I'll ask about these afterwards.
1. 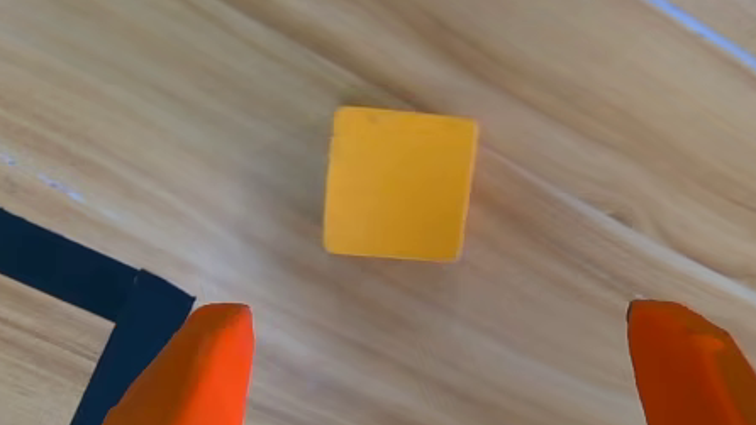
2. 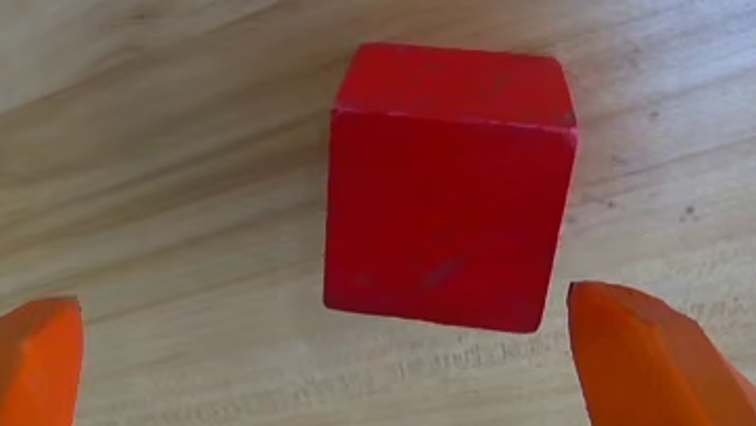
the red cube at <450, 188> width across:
3.9 cm
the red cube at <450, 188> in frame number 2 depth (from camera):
13.6 cm
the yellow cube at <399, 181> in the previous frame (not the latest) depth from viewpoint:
17.7 cm
